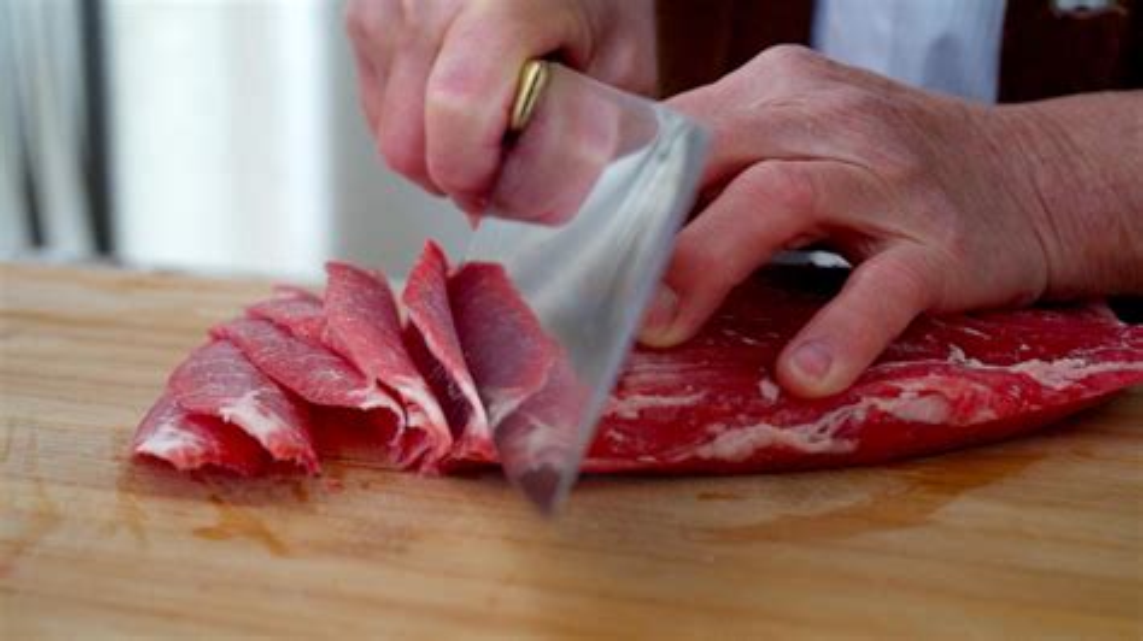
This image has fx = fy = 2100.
As far as I can tell, the knife is 57.1 centimetres from the camera.
Seen from the camera, the thin slice of beef @ <444, 355> lies at a depth of 59.8 centimetres.
